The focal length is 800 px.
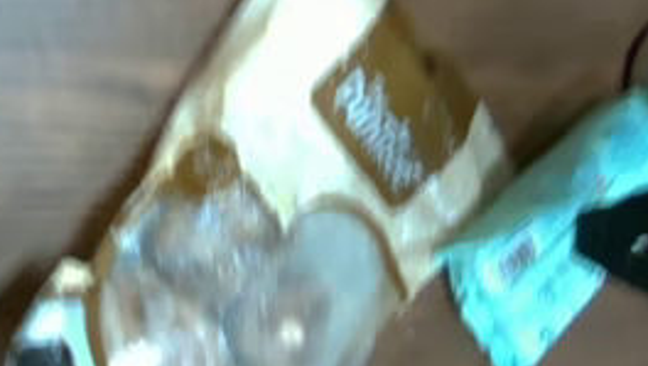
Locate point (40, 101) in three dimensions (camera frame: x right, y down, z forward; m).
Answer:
(-0.092, -0.026, 0.253)

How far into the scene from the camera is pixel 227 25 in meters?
0.29

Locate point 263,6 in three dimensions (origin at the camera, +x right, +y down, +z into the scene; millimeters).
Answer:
(-22, -61, 284)

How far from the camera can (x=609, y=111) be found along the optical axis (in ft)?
1.27

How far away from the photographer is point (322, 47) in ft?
0.96

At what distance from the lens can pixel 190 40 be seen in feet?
0.92

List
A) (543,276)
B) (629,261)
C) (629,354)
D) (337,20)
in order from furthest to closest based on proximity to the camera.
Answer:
(629,354) → (543,276) → (337,20) → (629,261)

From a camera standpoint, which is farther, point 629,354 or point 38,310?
point 629,354

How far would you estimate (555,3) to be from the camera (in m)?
0.37

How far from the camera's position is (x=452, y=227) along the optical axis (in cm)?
35.0

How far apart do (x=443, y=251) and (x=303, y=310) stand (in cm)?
8.4

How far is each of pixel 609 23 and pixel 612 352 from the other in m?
0.17

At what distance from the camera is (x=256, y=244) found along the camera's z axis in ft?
0.89

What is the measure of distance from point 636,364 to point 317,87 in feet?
0.86

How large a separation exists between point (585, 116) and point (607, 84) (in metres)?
0.02

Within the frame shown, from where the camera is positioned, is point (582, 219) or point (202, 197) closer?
point (582, 219)

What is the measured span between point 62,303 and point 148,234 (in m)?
0.04

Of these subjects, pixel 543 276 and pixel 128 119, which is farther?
pixel 543 276

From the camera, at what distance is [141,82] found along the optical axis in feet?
0.89

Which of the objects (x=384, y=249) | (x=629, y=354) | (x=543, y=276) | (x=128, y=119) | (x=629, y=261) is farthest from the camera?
(x=629, y=354)

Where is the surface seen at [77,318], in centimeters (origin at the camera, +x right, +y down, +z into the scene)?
(-7.7, 4.2, 23.8)

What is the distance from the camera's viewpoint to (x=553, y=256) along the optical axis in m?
0.36

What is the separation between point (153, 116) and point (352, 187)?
0.264 feet
